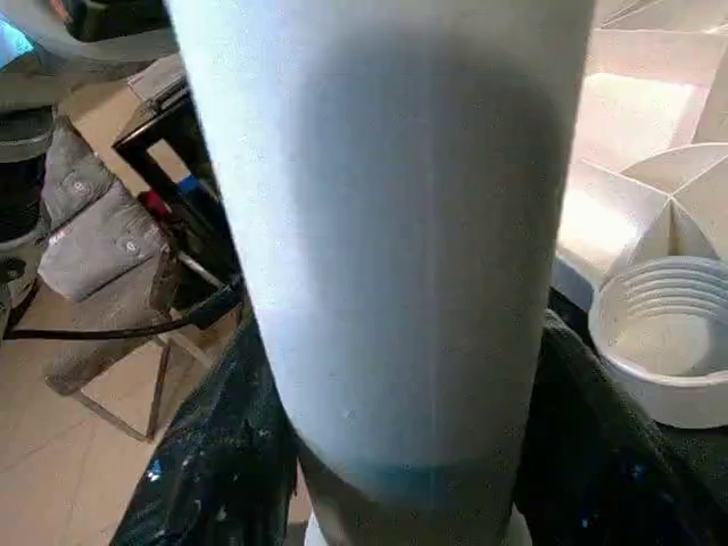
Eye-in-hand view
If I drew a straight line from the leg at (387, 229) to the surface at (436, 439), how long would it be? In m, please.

About 0.033 m, straight-line.

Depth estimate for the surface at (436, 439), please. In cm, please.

6.4 cm from the camera.

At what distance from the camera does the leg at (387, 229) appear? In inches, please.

The depth is 1.9 in.

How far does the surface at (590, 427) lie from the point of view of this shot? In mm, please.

Somewhere near 65 mm.

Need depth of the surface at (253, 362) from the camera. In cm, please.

Approximately 7.3 cm.

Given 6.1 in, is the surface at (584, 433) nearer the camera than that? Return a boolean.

true

